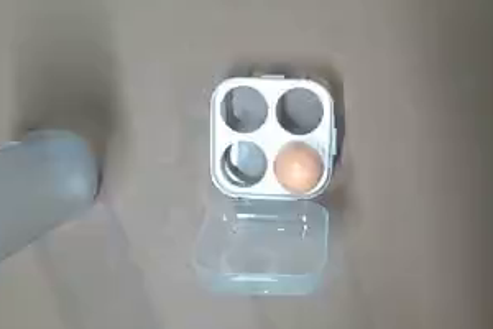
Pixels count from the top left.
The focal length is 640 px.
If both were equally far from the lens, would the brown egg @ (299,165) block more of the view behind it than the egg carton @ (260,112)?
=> No.
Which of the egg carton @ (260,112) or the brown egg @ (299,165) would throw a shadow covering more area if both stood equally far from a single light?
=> The egg carton.
